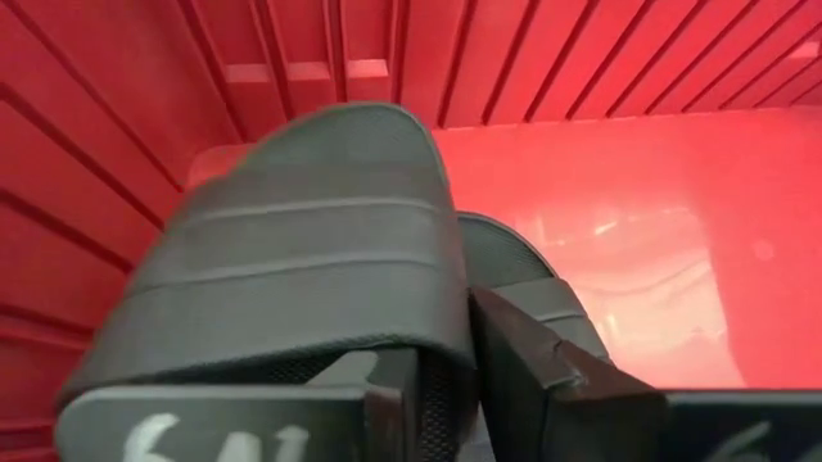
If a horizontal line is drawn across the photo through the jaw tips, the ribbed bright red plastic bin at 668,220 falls above it.
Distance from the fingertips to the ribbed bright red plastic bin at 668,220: 24.3 cm.
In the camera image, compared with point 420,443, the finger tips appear higher.
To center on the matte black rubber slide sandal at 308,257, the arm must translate left.
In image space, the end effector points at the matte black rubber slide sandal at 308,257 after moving up.
